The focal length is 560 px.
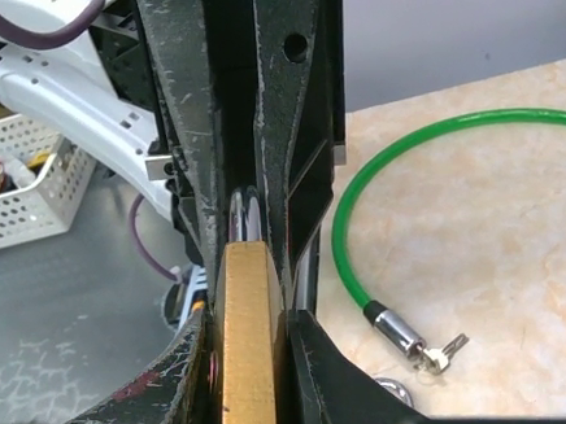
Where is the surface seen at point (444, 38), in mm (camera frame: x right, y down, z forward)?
(192, -206, 681)

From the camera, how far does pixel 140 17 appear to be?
170mm

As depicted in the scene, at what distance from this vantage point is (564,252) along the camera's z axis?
17.78 inches

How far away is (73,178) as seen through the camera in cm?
73.8

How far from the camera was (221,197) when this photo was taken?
0.525 ft

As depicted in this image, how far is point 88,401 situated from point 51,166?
12.46 inches

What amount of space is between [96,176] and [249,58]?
25.80 inches

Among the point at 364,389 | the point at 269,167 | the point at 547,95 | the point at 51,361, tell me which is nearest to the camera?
the point at 364,389

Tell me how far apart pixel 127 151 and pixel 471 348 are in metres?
0.30

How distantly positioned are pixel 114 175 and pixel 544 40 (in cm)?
57.1

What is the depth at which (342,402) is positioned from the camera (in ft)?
0.28

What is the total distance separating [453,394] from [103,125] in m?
0.33

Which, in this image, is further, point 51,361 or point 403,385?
point 51,361

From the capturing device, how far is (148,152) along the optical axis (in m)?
0.43

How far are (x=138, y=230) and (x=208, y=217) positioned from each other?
1.748ft

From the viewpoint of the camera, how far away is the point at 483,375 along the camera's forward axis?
39.9 centimetres

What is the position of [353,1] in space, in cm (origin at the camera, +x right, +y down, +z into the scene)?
(8.1, -24.1, 66.0)

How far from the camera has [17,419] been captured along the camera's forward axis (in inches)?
20.19

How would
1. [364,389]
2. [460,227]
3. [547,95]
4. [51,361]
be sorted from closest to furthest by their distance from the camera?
[364,389] < [460,227] < [51,361] < [547,95]

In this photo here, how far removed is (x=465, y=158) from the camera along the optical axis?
0.57m

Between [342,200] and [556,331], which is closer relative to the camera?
[556,331]

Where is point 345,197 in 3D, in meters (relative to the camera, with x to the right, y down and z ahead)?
(0.064, -0.014, 0.580)

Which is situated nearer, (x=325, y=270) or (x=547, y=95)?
(x=325, y=270)
